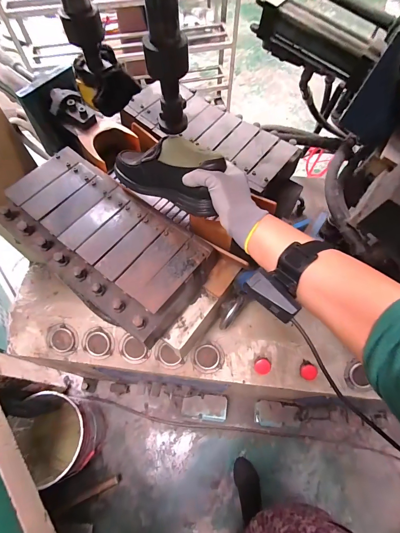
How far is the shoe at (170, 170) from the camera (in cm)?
51.3
